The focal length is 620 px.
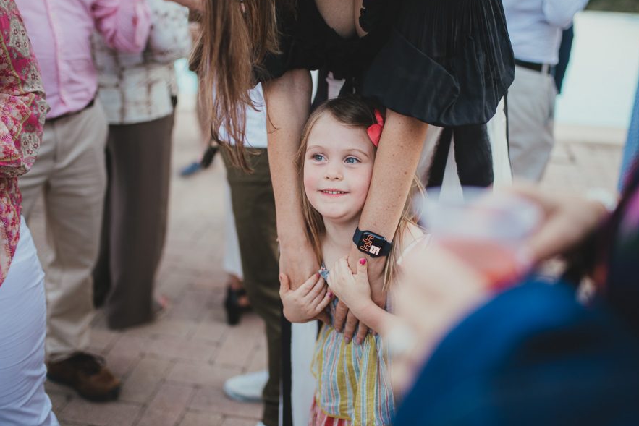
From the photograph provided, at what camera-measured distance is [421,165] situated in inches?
66.3

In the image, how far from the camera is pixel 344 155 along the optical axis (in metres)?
1.52

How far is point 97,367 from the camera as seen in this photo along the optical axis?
8.82ft

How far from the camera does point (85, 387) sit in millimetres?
2602

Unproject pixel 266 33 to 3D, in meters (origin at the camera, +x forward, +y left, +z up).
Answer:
(1.45, 0.12, 0.42)

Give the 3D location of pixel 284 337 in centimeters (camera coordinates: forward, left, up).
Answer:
(197, 11, -40)

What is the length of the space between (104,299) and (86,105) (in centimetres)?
130

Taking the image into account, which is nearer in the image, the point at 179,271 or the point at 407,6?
the point at 407,6

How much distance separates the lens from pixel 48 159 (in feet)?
7.77

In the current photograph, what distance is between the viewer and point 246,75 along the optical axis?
1.40m

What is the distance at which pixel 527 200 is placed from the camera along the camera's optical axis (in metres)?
0.80

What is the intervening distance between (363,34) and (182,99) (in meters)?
5.42

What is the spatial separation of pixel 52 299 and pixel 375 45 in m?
1.91

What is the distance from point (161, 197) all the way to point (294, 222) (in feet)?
5.23

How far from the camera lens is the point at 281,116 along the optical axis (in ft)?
5.30

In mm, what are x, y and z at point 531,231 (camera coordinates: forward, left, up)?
(761, -264, -23)

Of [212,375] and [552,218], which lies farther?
[212,375]

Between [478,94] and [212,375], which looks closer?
[478,94]

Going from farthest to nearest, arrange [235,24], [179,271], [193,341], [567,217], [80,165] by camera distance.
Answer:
[179,271] > [193,341] > [80,165] > [235,24] > [567,217]

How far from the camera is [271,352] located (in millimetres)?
2333

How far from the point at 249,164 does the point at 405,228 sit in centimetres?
45

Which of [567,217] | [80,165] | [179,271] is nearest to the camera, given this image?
[567,217]

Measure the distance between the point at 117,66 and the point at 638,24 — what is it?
752 cm
